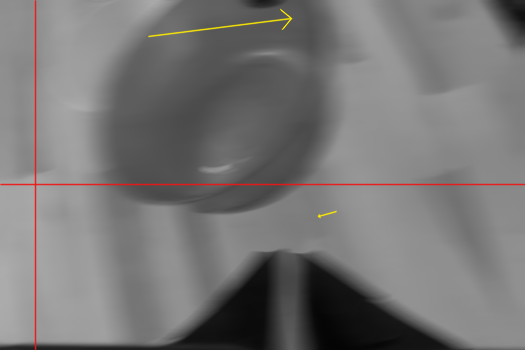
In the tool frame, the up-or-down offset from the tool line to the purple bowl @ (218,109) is 3.8 cm up.
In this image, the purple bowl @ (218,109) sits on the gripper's left.
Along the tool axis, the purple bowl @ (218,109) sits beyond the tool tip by 11.4 cm.
